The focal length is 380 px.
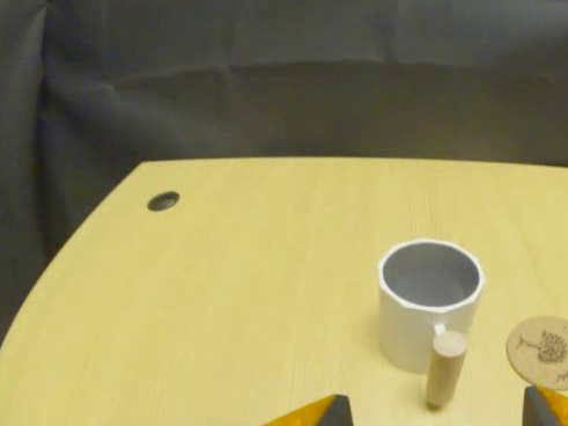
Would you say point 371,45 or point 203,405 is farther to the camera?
point 371,45

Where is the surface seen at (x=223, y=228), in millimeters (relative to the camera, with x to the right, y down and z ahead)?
(-85, 23, 511)

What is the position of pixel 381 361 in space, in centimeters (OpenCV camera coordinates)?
(7.8, 15.1, 29.8)

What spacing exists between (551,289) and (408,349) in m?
0.21

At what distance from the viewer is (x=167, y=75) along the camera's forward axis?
2.150 ft

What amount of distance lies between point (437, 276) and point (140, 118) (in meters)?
0.69

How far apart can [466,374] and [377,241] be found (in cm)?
21.8

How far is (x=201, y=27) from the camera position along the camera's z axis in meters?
0.58

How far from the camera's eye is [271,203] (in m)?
0.55

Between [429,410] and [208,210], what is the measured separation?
0.43m

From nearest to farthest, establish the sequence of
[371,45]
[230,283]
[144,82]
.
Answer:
[230,283], [371,45], [144,82]

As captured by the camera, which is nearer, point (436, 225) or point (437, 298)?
point (437, 298)

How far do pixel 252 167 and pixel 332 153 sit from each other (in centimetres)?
14.6

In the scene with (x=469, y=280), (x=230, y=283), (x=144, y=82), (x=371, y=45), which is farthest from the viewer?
(x=144, y=82)

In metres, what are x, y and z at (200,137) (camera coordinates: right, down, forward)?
(-0.173, -0.163, 0.708)

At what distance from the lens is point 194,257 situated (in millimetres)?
467

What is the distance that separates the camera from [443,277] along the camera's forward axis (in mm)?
291

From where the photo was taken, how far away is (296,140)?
649 mm

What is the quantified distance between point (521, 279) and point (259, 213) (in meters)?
0.36

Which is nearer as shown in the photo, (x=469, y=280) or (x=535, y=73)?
(x=469, y=280)

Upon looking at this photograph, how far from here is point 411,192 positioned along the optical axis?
0.52 m

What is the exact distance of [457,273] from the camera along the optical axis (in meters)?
0.28

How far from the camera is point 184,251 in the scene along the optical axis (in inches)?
18.97
